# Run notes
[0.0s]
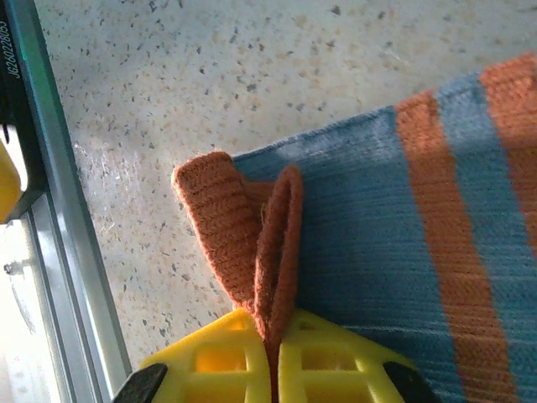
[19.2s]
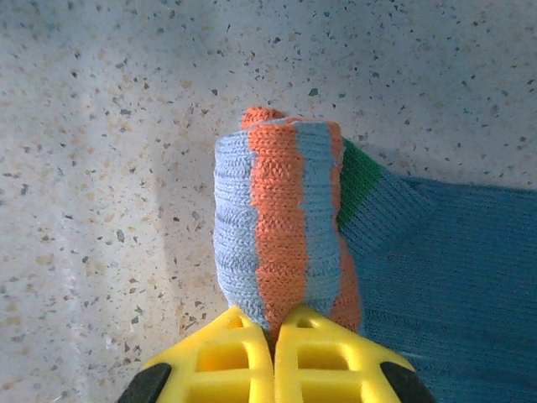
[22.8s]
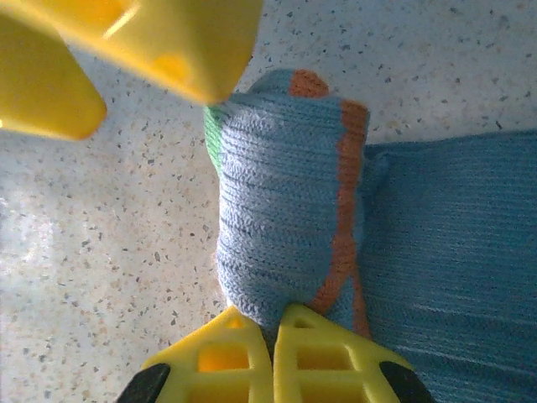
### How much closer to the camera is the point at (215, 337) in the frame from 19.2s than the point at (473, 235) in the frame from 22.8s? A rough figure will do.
3 centimetres

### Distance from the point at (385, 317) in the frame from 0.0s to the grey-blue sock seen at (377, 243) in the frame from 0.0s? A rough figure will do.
around 2 centimetres

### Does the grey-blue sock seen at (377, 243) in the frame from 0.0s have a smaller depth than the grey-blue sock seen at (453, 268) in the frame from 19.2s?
yep

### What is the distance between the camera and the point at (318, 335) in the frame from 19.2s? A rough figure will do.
around 7 centimetres

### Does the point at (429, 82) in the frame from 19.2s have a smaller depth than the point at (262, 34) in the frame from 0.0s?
nope

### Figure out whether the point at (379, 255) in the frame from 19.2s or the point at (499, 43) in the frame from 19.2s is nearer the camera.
the point at (379, 255) in the frame from 19.2s

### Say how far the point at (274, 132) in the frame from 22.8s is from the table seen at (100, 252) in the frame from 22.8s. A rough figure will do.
around 12 centimetres

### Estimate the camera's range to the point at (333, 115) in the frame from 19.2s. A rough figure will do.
around 13 centimetres

